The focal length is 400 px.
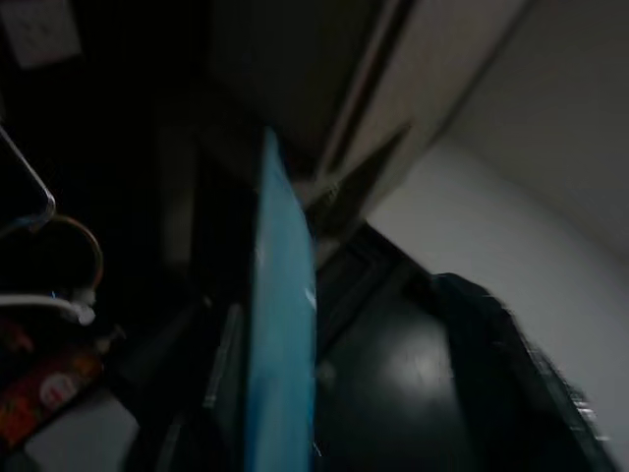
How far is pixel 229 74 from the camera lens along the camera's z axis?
84.9cm

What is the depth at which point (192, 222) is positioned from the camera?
0.918 m

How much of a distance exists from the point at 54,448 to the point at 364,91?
3.101 ft

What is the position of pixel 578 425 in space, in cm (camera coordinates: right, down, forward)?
(4.0, 3.0, 6.2)

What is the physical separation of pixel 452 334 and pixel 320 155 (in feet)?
2.409

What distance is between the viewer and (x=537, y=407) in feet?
0.220

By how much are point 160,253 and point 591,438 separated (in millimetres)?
971

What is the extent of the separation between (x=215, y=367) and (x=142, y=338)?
2.992 ft

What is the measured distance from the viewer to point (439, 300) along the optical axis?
99 millimetres

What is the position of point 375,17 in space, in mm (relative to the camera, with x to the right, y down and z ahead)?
(75, -291, 546)

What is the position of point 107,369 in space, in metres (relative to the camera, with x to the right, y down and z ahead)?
(-0.459, 0.299, 0.854)

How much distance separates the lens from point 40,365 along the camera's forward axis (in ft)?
2.641

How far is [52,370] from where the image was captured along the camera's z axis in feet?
2.664

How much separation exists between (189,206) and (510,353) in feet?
2.957

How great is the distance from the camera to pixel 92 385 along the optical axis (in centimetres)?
84.8

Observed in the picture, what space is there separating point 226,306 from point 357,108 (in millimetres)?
696

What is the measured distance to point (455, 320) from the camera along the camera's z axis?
0.303ft

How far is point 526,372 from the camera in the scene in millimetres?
70
